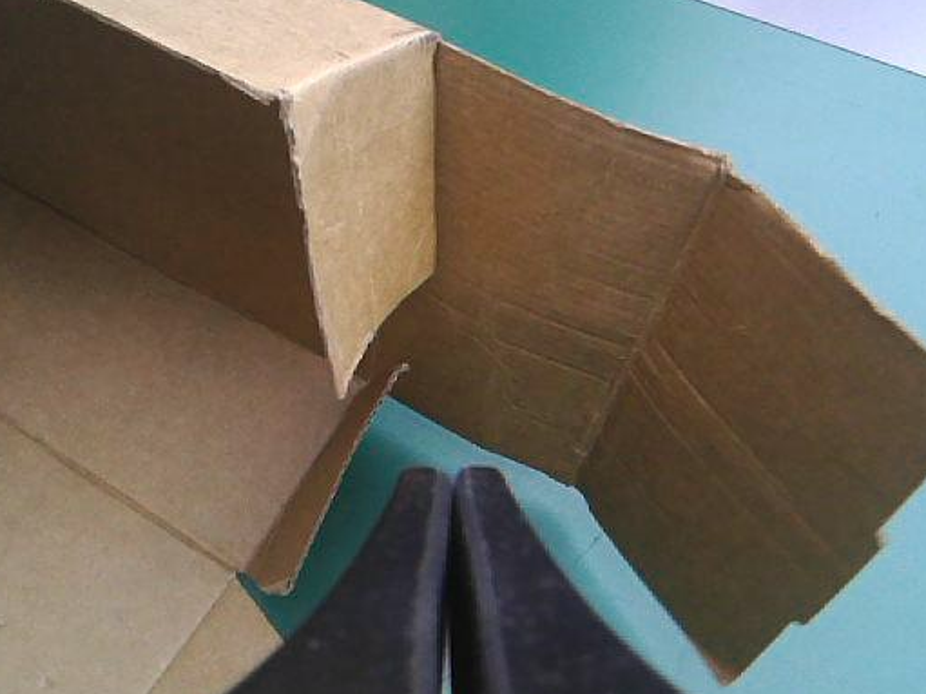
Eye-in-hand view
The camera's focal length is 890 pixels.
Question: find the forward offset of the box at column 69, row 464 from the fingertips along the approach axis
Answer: About 0.244 m, forward only.

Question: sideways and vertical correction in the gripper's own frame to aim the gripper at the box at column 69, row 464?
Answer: The gripper should go 0.166 m to the left and 0.138 m down.

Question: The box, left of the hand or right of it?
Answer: From what I can see, left.

